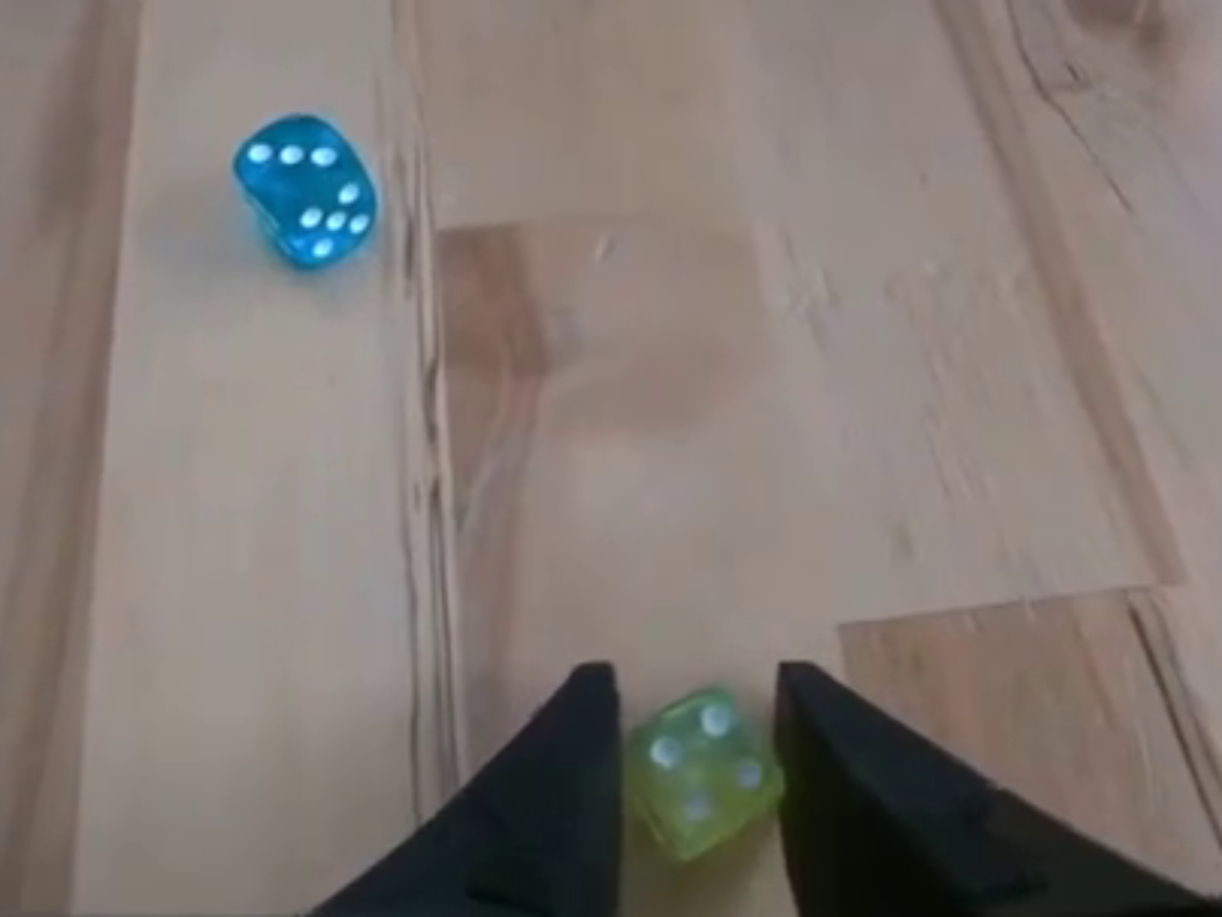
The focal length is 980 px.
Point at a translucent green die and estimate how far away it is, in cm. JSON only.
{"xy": [700, 770], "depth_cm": 8.7}
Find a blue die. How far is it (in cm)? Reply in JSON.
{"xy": [303, 192], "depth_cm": 10.4}
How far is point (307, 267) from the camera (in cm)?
10.4
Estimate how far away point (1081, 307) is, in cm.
10.5
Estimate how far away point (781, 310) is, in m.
0.104
